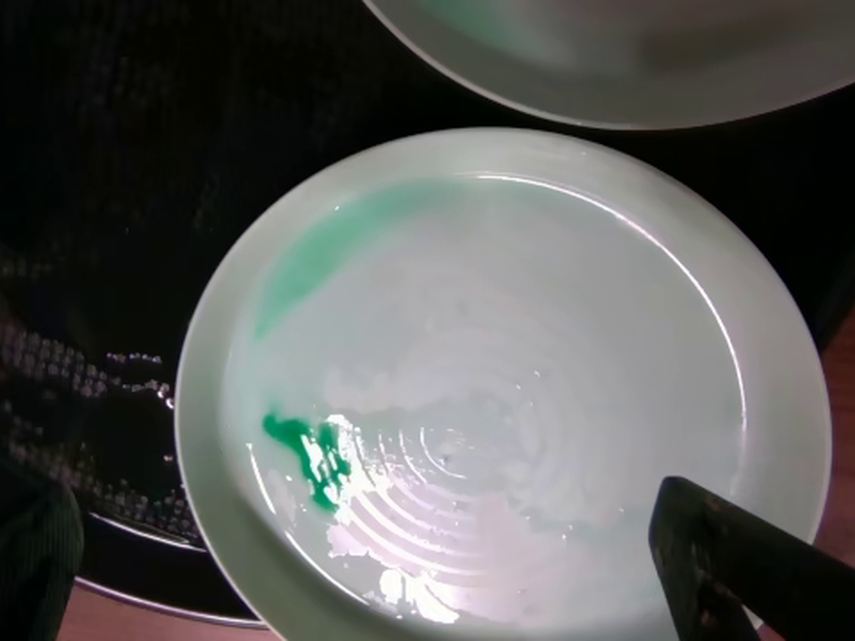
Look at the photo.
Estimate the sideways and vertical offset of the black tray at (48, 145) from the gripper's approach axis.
9.9 centimeters to the left, 4.5 centimeters up
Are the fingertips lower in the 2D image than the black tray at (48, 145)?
yes
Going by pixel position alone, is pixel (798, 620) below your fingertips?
yes
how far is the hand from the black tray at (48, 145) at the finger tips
approx. 16.0 centimeters
